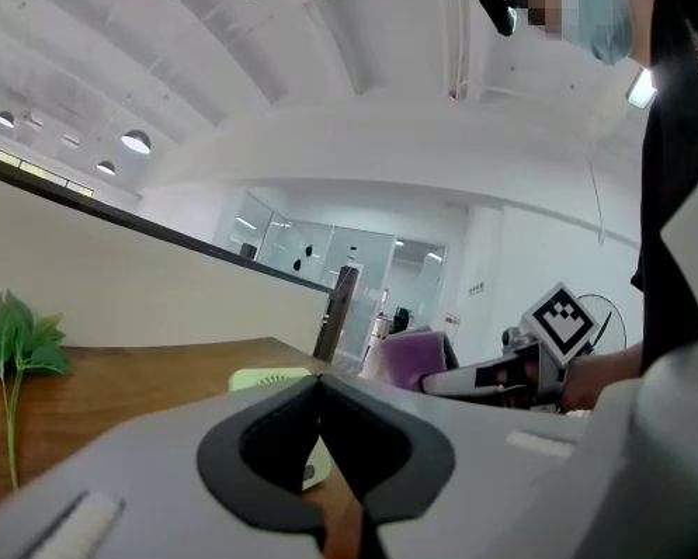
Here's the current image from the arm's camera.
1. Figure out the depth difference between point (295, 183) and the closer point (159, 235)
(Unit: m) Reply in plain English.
Depth difference is 2.15 m.
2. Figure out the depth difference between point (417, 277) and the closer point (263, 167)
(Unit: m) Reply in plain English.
Depth difference is 1.42 m.
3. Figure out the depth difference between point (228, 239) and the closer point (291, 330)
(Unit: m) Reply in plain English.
Depth difference is 2.32 m.
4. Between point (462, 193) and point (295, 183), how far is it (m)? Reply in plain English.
1.92 m
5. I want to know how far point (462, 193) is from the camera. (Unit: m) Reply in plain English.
It's roughly 1.79 m from the lens.
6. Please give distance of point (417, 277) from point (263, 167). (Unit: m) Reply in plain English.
About 3.24 m.
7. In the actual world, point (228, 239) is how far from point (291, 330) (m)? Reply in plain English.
roughly 3.10 m
